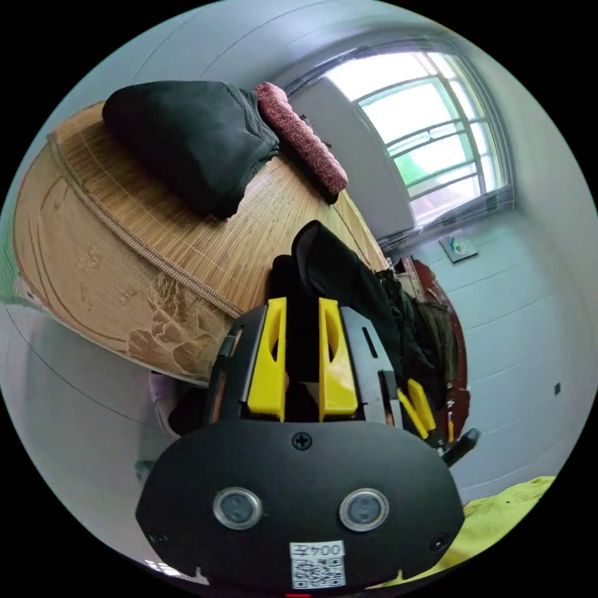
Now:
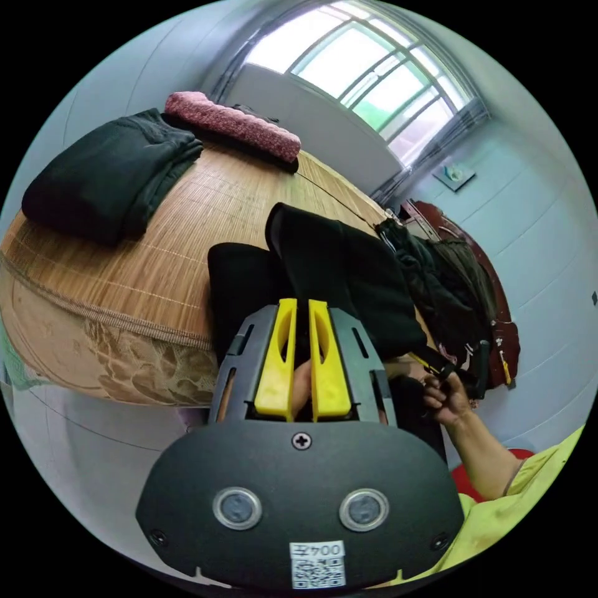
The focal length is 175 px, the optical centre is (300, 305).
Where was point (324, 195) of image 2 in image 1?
[346, 232]
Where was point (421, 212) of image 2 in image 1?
[416, 271]
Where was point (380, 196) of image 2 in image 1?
[385, 243]
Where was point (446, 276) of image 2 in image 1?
[421, 333]
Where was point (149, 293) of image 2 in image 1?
[230, 276]
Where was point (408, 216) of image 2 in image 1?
[404, 270]
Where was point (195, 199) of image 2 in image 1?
[266, 202]
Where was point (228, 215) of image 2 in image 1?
[287, 230]
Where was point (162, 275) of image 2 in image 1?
[241, 263]
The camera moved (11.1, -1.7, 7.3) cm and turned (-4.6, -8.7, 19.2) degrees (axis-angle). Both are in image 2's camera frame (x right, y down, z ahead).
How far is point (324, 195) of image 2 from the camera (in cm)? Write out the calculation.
In image 1: (346, 232)
Lens distortion: too large to triangulate
Depth ≈ 72.1 cm
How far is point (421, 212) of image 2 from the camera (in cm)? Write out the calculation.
In image 1: (416, 271)
Lens distortion: too large to triangulate
Depth ≈ 189.9 cm
